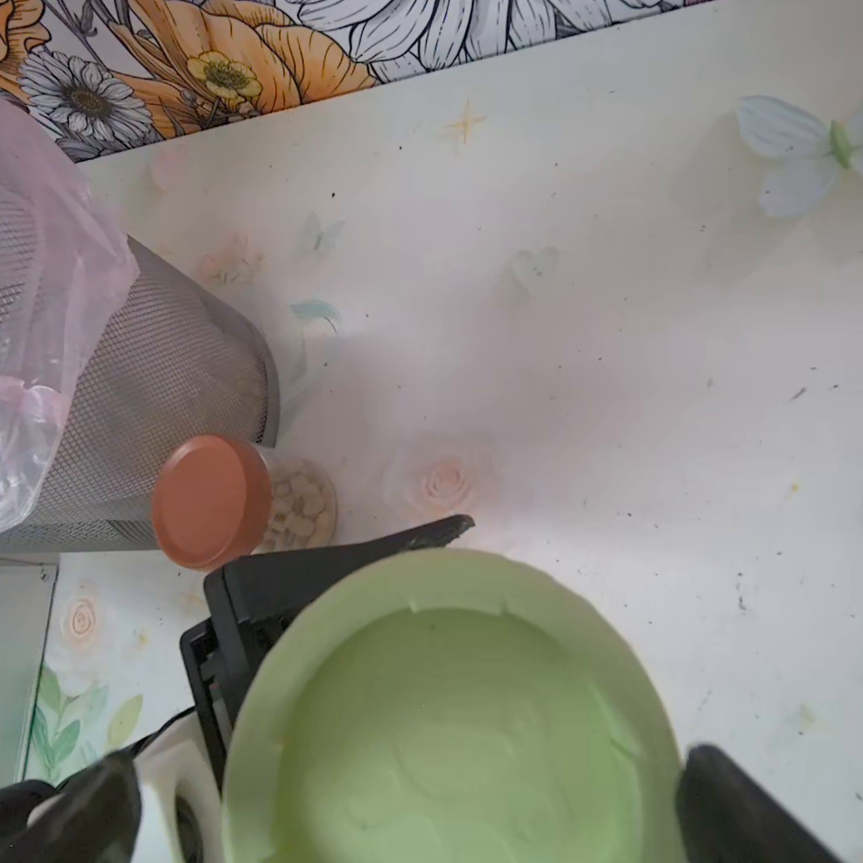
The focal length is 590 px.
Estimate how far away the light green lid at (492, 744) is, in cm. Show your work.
Real span ~ 7.4 cm
Edges: (232, 744), (675, 744)
Apparent span = 675 - 232 = 443 px
Distance = focal length * real span / apparent span = 590 * 7.4 / 443 = 9.9 cm
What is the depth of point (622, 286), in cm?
39.3
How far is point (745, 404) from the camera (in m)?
0.35
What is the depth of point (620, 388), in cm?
38.2
